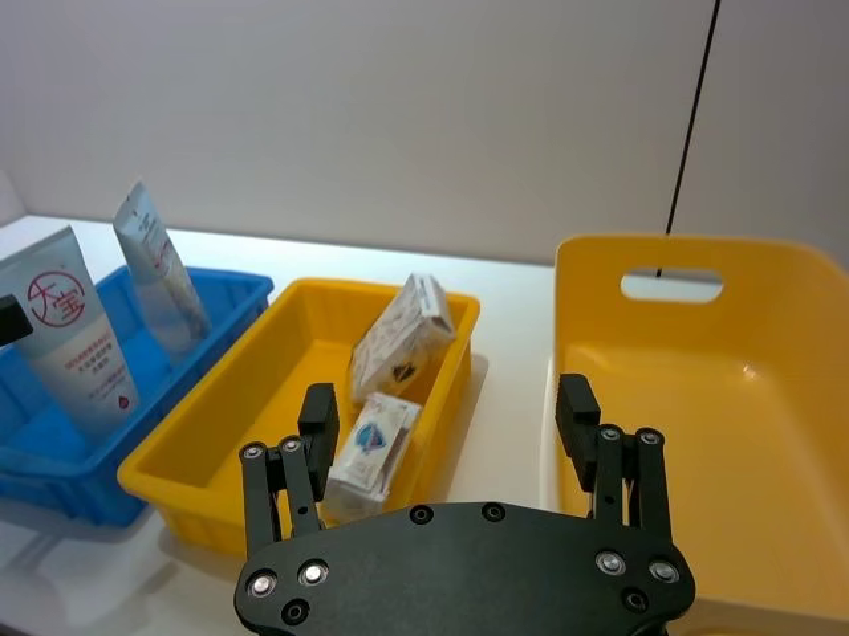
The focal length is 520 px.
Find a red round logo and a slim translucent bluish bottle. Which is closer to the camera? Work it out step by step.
Red round logo: pixel (57, 300), depth ≈ 33.7 cm
Slim translucent bluish bottle: pixel (159, 266), depth ≈ 41.5 cm
Compare the depths: 33.7 < 41.5
Closer to the camera: red round logo
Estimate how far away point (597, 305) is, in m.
0.46
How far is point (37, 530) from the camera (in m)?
0.36
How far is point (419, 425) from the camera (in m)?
0.33
